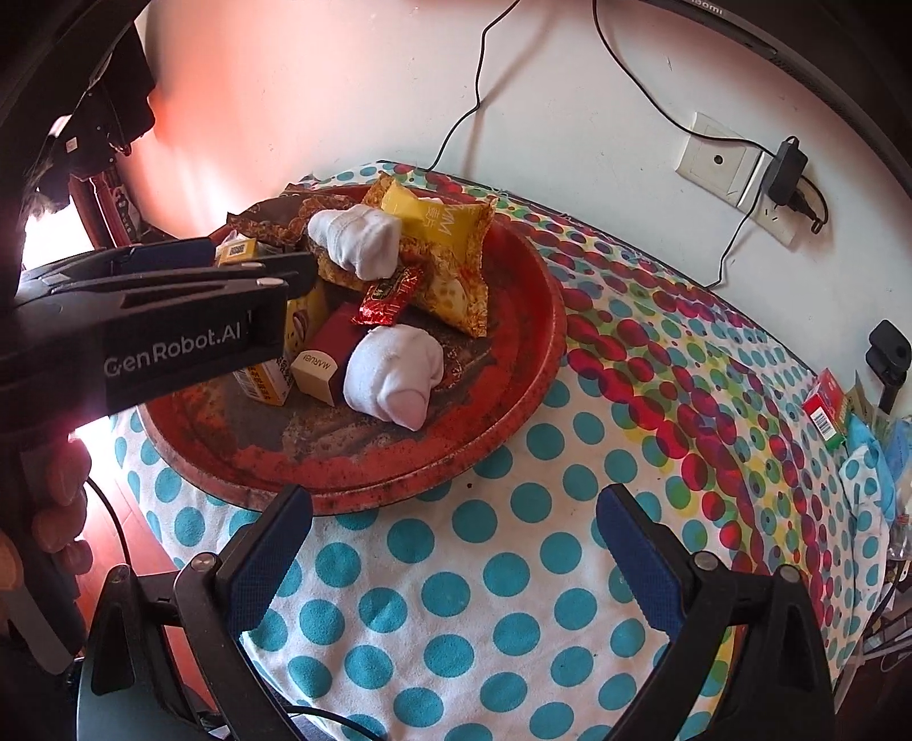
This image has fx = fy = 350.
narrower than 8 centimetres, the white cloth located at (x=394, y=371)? Yes
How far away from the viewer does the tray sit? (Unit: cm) 18.8 centimetres
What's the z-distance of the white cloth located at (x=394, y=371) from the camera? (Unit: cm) 18.4 centimetres
